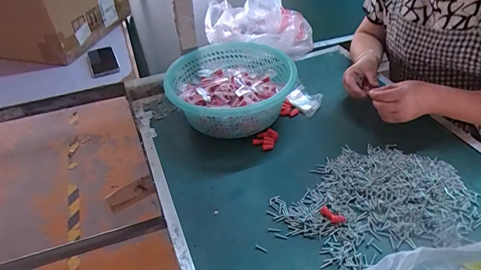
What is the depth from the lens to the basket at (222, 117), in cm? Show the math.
Opposite edges: (163, 84), (295, 84)
True span across the line of sight ≈ 29.5 cm
Span in the image = 295 - 163 = 132 px
Focal length ≈ 350 px
Depth = focal length · true span / span in the image = 350 · 29.5 / 132 = 78.2 cm
